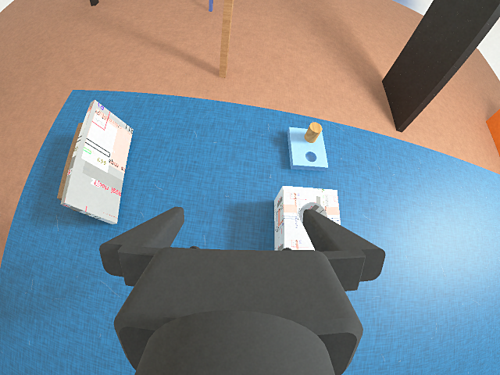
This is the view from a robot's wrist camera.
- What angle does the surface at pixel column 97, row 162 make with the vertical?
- 29 degrees.
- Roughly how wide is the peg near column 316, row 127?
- 0.018 m.
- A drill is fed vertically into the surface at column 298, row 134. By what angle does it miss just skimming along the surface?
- 90 degrees.
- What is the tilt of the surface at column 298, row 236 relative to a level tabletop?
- 0 degrees.
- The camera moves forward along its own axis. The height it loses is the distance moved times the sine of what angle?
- 65 degrees.
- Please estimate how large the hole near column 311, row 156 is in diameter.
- 0.017 m.
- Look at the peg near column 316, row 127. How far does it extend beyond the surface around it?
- 0.026 m.
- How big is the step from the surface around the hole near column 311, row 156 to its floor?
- 0.008 m.
